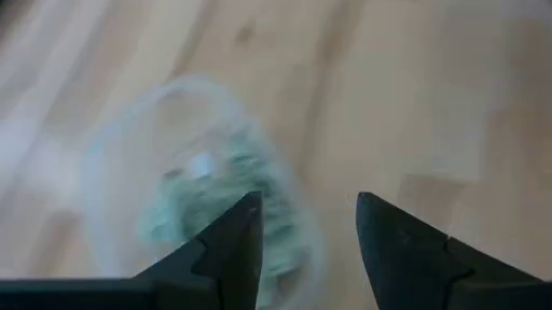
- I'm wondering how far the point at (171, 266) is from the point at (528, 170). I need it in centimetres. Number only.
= 19.3
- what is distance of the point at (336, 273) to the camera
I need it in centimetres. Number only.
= 18.6
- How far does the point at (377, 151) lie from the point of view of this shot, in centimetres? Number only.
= 20.5
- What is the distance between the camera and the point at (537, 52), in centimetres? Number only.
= 20.3
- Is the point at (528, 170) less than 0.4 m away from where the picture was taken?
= Yes.
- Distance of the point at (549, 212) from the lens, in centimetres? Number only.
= 17.2
